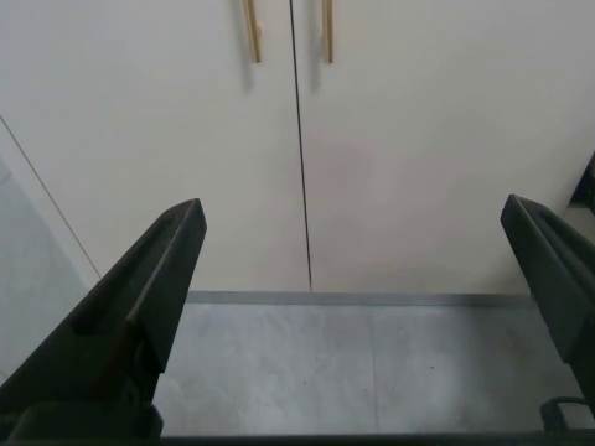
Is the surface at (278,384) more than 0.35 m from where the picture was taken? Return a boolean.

True

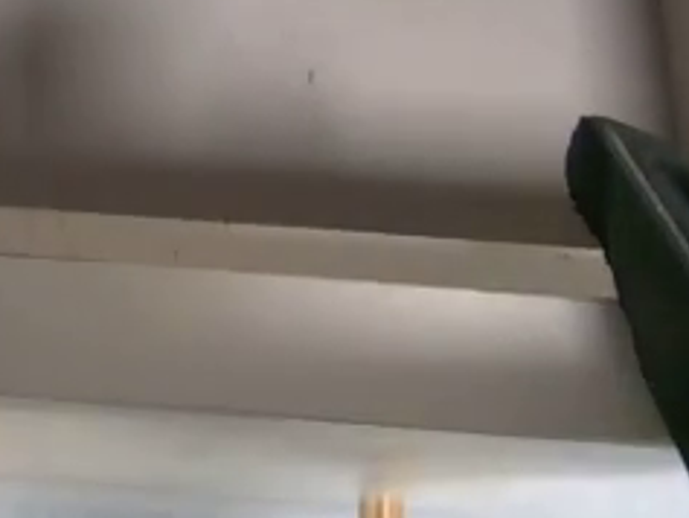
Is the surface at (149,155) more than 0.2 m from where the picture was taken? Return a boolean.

True

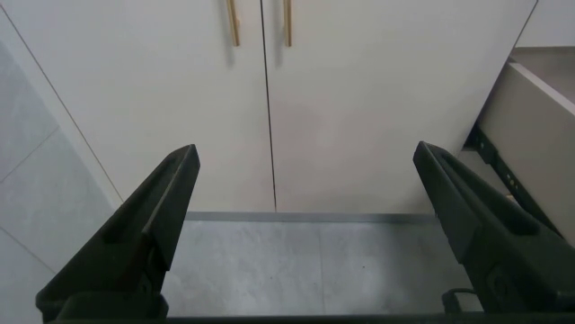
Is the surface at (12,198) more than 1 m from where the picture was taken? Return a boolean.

False

